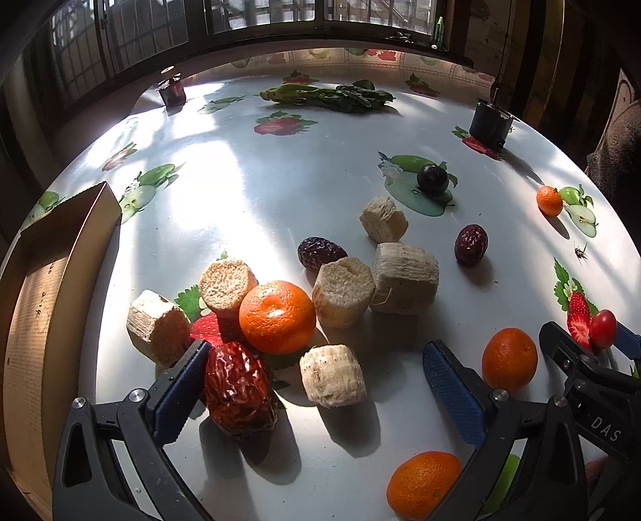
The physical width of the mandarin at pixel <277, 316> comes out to 3.1 cm.
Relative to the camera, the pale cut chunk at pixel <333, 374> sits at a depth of 8.3 cm.
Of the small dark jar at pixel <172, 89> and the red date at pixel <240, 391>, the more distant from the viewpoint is the small dark jar.
